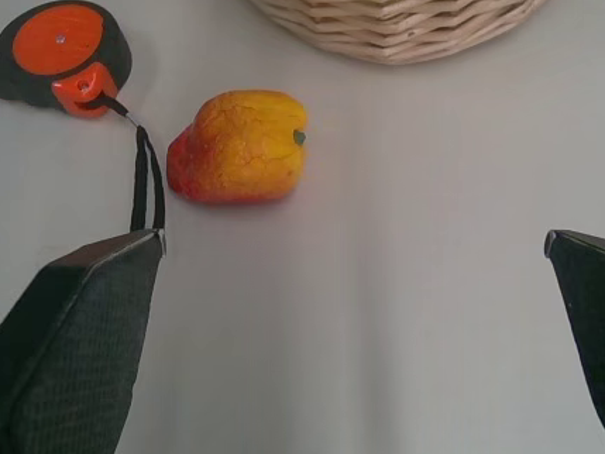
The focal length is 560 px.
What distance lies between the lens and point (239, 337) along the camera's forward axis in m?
0.244

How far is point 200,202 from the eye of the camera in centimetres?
25.2

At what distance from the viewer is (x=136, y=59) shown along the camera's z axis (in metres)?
0.310

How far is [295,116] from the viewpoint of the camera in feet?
0.777

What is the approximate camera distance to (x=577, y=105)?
274 millimetres

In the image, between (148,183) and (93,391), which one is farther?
(148,183)

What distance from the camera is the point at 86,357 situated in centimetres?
7.1

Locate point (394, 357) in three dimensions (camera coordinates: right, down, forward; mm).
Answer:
(38, 54, 234)

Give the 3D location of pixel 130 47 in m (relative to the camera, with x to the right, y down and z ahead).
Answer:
(-0.098, -0.102, 0.314)

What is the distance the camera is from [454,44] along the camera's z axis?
0.265 meters

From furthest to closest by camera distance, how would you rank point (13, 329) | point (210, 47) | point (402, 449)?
point (210, 47), point (402, 449), point (13, 329)

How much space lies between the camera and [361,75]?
29.0cm

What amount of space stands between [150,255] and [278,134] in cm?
14.2

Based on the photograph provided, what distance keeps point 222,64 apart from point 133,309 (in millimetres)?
239

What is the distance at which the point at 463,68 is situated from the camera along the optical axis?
0.940 feet

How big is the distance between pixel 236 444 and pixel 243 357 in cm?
3.4

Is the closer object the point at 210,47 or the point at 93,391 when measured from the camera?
the point at 93,391

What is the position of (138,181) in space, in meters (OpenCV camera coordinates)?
(-0.078, -0.022, 0.268)

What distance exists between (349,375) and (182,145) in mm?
122

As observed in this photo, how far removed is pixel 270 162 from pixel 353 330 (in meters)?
0.080

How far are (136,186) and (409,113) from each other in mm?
139

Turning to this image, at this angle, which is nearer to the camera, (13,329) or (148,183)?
(13,329)

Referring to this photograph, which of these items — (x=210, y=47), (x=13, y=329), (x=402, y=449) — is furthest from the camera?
(x=210, y=47)
